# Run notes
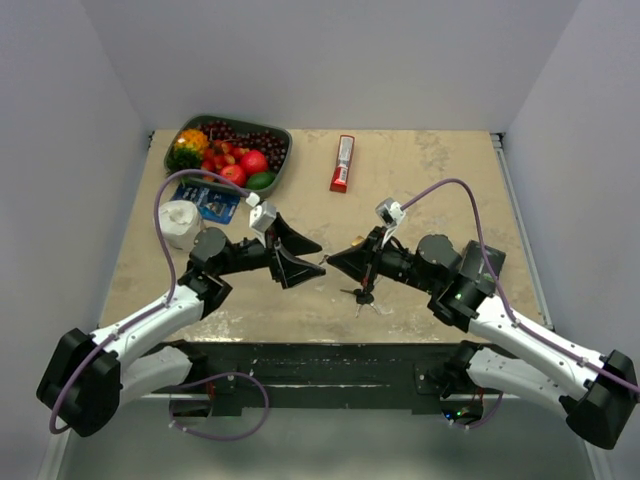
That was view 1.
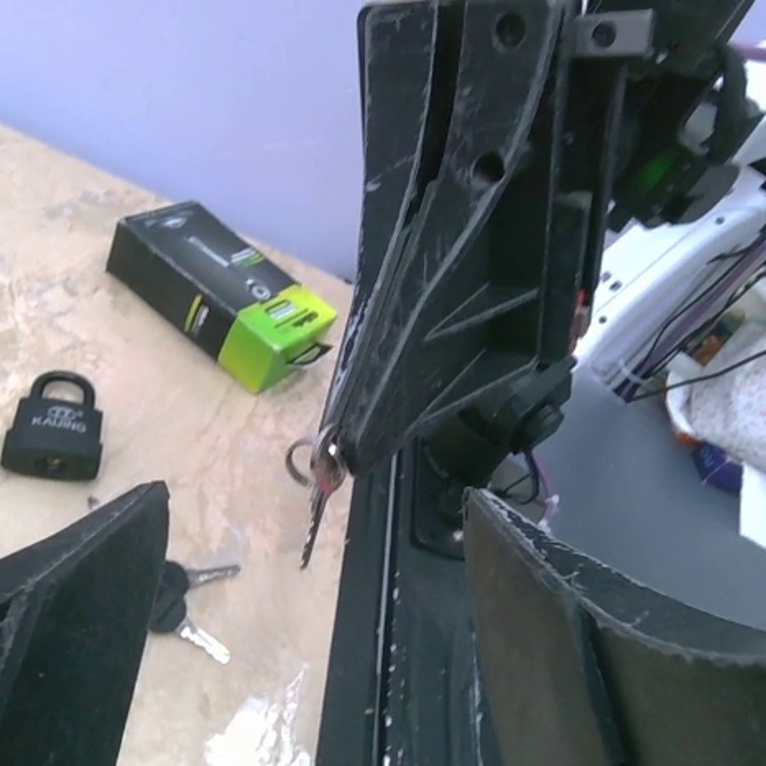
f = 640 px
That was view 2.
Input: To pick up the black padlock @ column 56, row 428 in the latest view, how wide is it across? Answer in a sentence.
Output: The black padlock @ column 56, row 428 in the latest view is approximately 5 cm in width.
